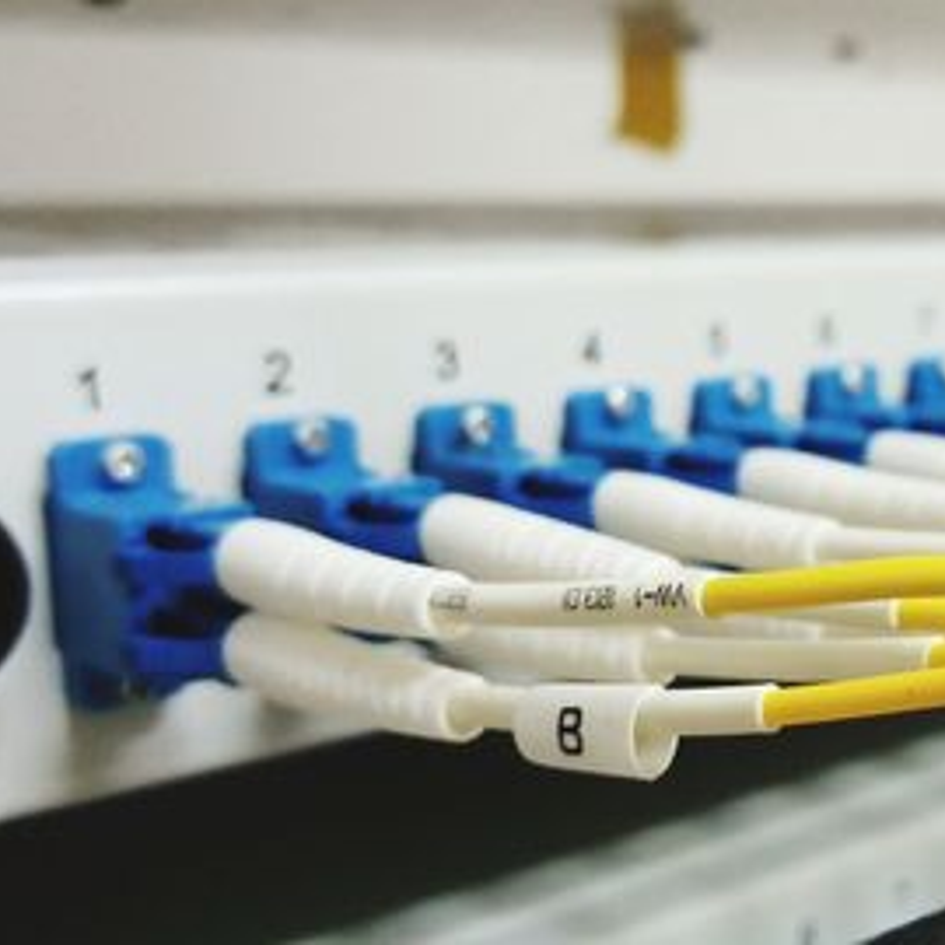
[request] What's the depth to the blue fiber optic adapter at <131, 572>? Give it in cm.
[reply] The blue fiber optic adapter at <131, 572> sits about 17.5 cm away.
